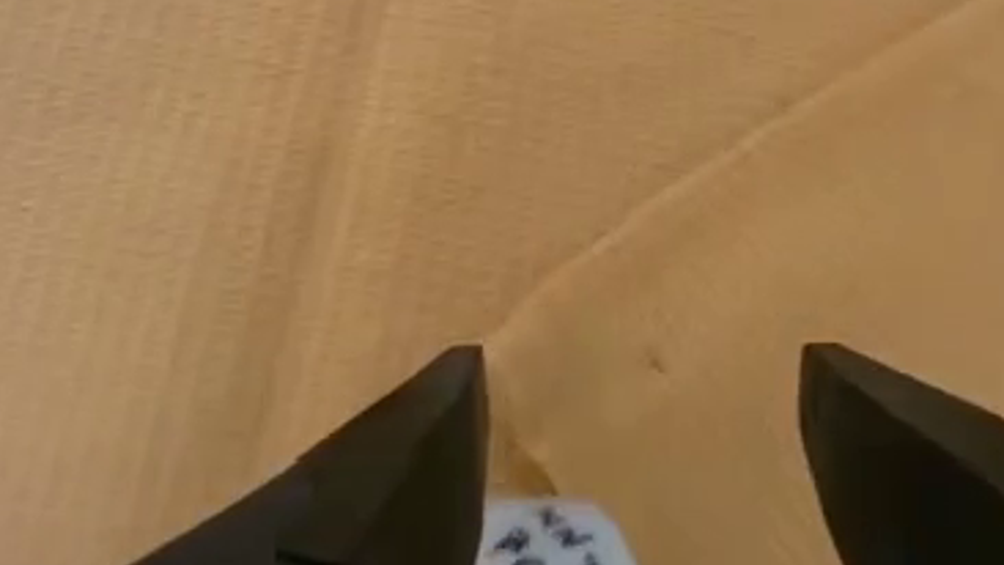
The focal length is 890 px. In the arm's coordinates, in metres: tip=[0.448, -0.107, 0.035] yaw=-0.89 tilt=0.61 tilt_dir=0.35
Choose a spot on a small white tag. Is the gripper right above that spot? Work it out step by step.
Small white tag: at (552, 558)
Going straight down, the gripper lands at: (564, 410)
Error right in the image ~ -0.003 m
Error up in the image ~ -0.023 m
Image right, in the arm's axes = (cos(yaw), sin(yaw)) = (cos(-0.89), sin(-0.89)) = (0.629, -0.777)
Image up, in the arm's axes = (-sin(yaw), cos(yaw)) = (0.777, 0.629)
Move = error right * image right + error up * image up = -0.003 * (0.629, -0.777) + (-0.023) * (0.777, 0.629) = (-0.020, -0.012) m
Goal = tip + move = (0.448, -0.107) + (-0.020, -0.012) = (0.428, -0.119) m
Distance to move = sqrt((-0.020)**2 + (-0.012)**2) = 0.023 m
Lined up (within 0.02 m)? 0.023 >= 0.02, so no
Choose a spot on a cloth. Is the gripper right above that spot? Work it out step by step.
Cloth: at (253, 64)
Going straight down, the gripper lands at: (564, 410)
Error right in the image ~ -0.054 m
Error up in the image ~ 0.056 m
Image right, in the arm's axes = (cos(yaw), sin(yaw)) = (cos(-0.89), sin(-0.89)) = (0.629, -0.777)
Image up, in the arm's axes = (-sin(yaw), cos(yaw)) = (0.777, 0.629)
Move = error right * image right + error up * image up = -0.054 * (0.629, -0.777) + 0.056 * (0.777, 0.629) = (0.010, 0.077) m
Goal = tip + move = (0.448, -0.107) + (0.010, 0.077) = (0.458, -0.030) m
Distance to move = sqrt(0.010**2 + 0.077**2) = 0.078 m
Lined up (within 0.02 m)? 0.078 >= 0.02, so no
